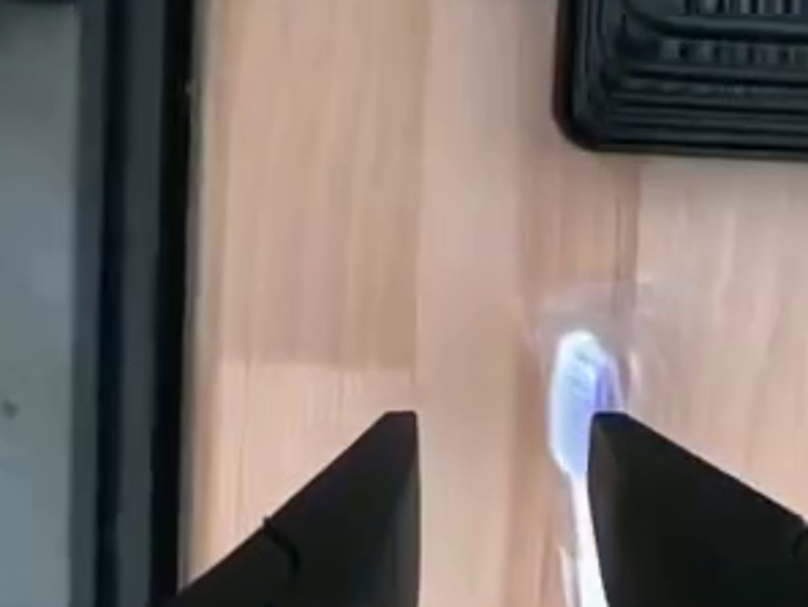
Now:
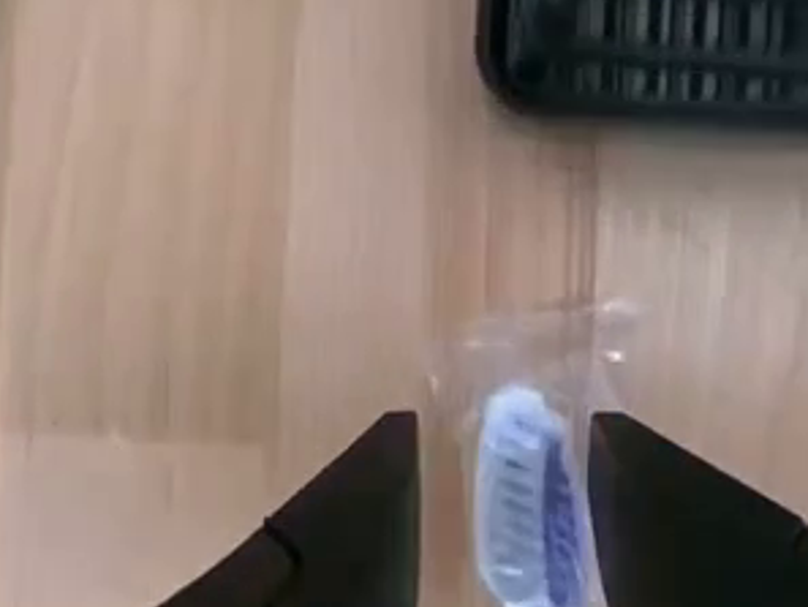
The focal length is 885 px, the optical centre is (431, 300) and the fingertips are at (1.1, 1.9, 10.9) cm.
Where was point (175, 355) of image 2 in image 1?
[344, 307]
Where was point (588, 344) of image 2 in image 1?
[632, 306]
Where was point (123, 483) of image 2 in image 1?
[312, 395]
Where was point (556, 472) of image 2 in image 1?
[605, 393]
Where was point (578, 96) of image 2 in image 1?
[623, 135]
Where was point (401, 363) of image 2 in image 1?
[500, 315]
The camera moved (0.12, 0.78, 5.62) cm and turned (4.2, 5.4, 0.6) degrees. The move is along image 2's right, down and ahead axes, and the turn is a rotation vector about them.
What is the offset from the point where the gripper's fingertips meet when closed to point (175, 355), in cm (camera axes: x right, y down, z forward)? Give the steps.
Match in image 1: (344, 307)
Lens distortion: small
Corrected for the turn = (344, 307) rotated by (-4.2, -5.4, -0.6) degrees = (259, 374)
Parallax in x = 259 − 175 = 84 px
Pixels from centre = 259 − 431 = -172 px
Depth = (focal length × move right − pixels from centre × move ahead) / parallax = (885 × 0.12 − (-172) × 5.62) / 84 = (106.2 − (-966.64)) / 84 = 1072.84 / 84 = 12.8 cm
Right of the camera = (x − centre x) × depth / focal length = (175 − 431) × 12.8 / 885 = -3.7 cm
Down from the camera = (y − centre y) × depth / focal length = (355 − 300) × 12.8 / 885 = 0.8 cm
Offset = (right, down, depth) − fingertips = (-3.7, 0.8, 12.8) − (1.1, 1.9, 10.9) = (-4.8, -1.1, 1.9) cm
Would closing now pinch that exact spot? no
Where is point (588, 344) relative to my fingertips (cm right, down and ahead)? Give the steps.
Match in image 1: (632, 306)
Lens distortion: small
Corrected for the turn = (632, 306) rotated by (-4.2, -5.4, -0.6) degrees = (547, 369)
Parallax in x = 547 − 588 = -41 px
Pixels from centre = 547 − 431 = 116 px
Depth = (focal length × move right − pixels from centre × move ahead) / parallax = (885 × 0.12 − 116 × 5.62) / (-41) = (106.2 − 651.92) / (-41) = -545.72 / (-41) = 13.3 cm
Right of the camera = (x − centre x) × depth / focal length = (588 − 431) × 13.3 / 885 = 2.4 cm
Down from the camera = (y − centre y) × depth / focal length = (344 − 300) × 13.3 / 885 = 0.7 cm
Offset = (right, down, depth) − fingertips = (2.4, 0.7, 13.3) − (1.1, 1.9, 10.9) = (1.3, -1.2, 2.4) cm
Would closing now pinch that exact spot? no
